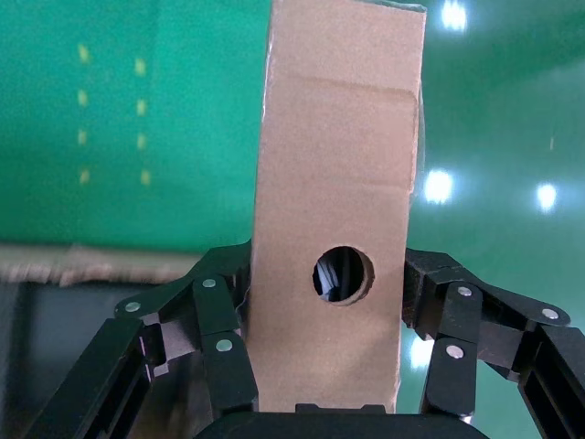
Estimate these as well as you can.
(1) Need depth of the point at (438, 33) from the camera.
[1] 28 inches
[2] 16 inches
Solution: [1] 28 inches
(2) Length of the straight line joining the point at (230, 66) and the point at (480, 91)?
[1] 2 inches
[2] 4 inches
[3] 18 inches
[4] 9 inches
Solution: [3] 18 inches
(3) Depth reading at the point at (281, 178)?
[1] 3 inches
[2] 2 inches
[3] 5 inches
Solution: [3] 5 inches
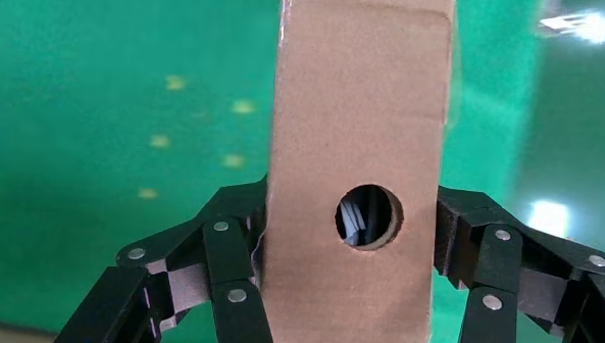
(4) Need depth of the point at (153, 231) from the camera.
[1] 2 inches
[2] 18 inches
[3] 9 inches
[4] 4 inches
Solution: [2] 18 inches
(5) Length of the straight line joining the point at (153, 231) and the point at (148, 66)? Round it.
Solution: 7 inches.
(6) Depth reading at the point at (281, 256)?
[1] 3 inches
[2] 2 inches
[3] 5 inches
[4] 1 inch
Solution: [3] 5 inches
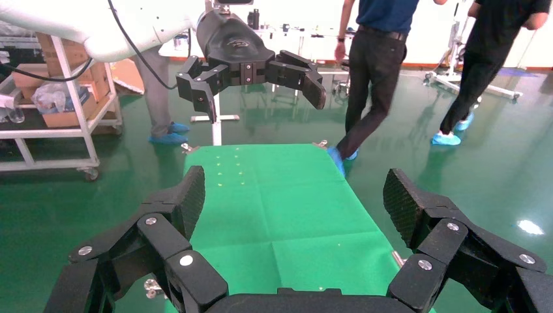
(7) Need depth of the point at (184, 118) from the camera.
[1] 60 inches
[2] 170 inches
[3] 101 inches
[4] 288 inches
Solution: [3] 101 inches
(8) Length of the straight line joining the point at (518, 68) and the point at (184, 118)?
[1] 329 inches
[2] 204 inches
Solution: [2] 204 inches
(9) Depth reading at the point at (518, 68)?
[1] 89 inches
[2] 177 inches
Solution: [2] 177 inches
